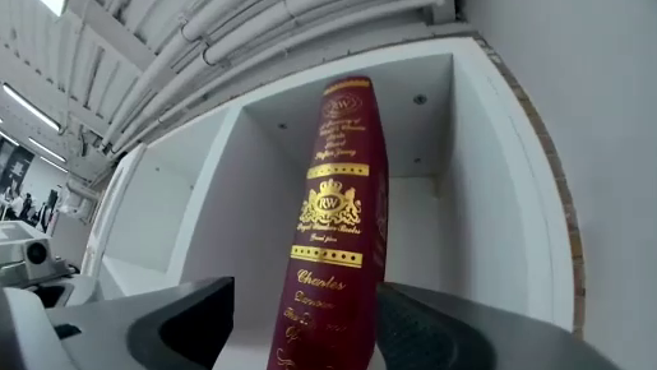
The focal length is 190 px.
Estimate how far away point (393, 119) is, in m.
0.221
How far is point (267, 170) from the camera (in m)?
0.286
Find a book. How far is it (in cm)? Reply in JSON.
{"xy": [328, 291], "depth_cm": 9.9}
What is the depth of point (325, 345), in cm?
8.9
